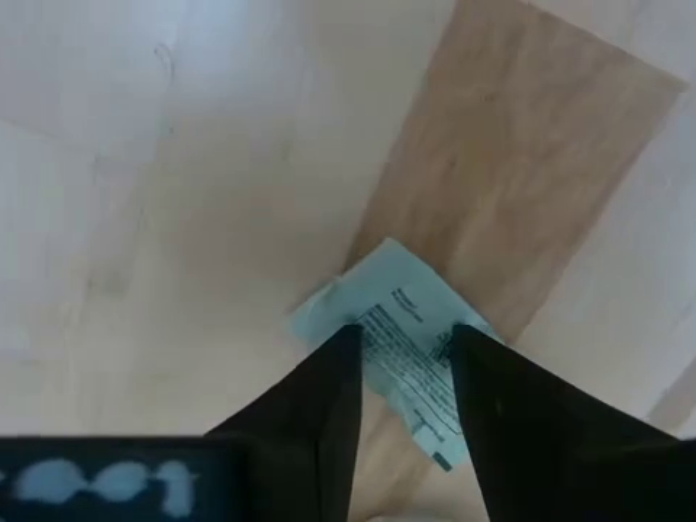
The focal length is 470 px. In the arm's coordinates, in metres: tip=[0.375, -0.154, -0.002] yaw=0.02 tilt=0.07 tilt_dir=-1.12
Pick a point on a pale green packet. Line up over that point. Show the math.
Pale green packet: pixel (389, 296)
Where the gripper would land: (411, 342)
Offset right in the image ≈ -0.006 m
Offset up in the image ≈ 0.012 m
Image right, in the arm's axes = (cos(yaw), sin(yaw)) = (cos(0.02), sin(0.02)) = (1.000, 0.020)
Image up, in the arm's axes = (-sin(yaw), cos(yaw)) = (-0.020, 1.000)
Move = offset right × image right + offset up × image up = -0.006 × (1.000, 0.020) + 0.012 × (-0.020, 1.000) = (-0.006, 0.012) m
New position = tip + move = (0.375, -0.154) + (-0.006, 0.012) = (0.369, -0.142) m
Distance to move = √((-0.006)² + 0.012²) = 0.013 m
Lined up already (within 0.02 m)? 0.013 < 0.02, so yes
